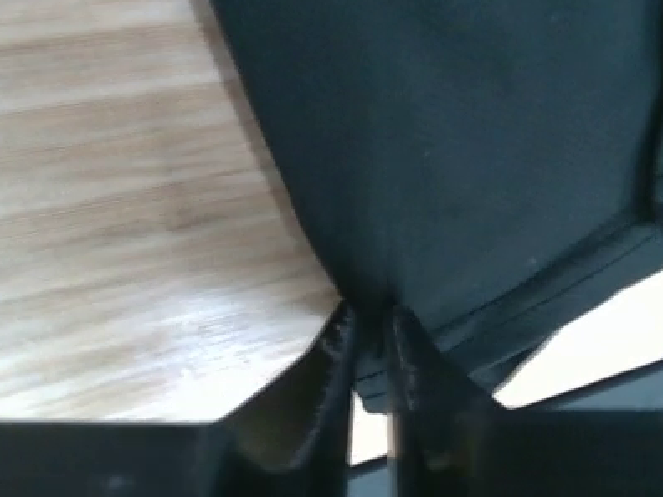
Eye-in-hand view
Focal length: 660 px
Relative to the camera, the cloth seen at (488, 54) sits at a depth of 0.125 m.
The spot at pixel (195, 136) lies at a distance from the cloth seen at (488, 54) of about 0.058 m.
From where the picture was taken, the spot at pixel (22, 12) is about 0.098 m away.
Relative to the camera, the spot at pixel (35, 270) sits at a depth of 0.121 m.
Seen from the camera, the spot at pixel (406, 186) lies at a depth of 0.136 m.
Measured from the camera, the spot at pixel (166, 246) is 0.127 m away.
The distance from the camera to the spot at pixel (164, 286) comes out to 0.132 m.
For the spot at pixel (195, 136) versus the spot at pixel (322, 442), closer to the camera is the spot at pixel (322, 442).
